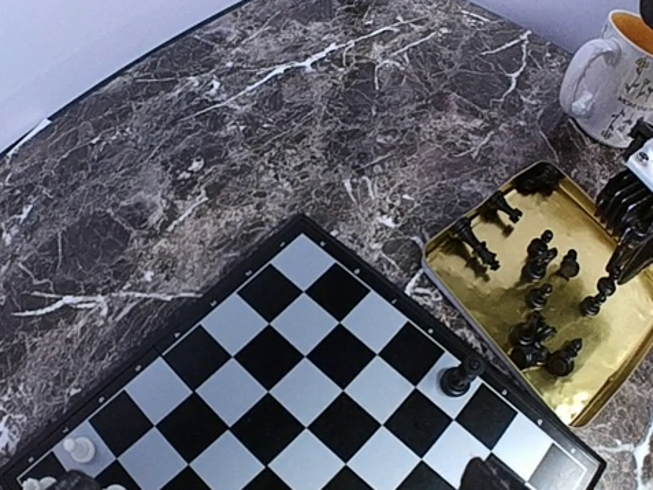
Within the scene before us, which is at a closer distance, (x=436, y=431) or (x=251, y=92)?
(x=436, y=431)

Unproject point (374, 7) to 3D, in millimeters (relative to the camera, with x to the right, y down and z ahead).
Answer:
(66, -297, 539)

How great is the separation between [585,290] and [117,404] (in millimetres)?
348

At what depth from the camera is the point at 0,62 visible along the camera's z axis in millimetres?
350

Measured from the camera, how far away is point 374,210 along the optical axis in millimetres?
366

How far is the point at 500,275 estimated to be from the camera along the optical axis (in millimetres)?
339

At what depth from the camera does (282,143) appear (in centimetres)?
40.0

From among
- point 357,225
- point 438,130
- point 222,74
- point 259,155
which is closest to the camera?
point 357,225

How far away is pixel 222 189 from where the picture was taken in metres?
0.369

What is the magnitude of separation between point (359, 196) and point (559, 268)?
172mm

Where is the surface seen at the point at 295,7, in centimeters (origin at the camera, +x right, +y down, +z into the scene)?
(-3.3, -29.2, 52.8)

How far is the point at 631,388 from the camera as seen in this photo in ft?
0.965

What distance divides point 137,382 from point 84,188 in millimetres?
190

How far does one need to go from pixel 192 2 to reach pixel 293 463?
512 millimetres

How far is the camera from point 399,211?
1.202 ft

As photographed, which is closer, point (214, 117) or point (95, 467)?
point (95, 467)

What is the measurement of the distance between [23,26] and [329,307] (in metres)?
0.384

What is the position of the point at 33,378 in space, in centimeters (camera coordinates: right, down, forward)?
(-20.2, 9.4, 27.3)

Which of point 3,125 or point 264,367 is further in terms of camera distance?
point 3,125

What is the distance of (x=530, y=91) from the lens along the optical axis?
467 millimetres

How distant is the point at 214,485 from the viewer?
23.6 centimetres

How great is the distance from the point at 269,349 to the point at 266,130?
0.208 m

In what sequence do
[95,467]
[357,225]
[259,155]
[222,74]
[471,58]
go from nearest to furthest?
1. [95,467]
2. [357,225]
3. [259,155]
4. [222,74]
5. [471,58]
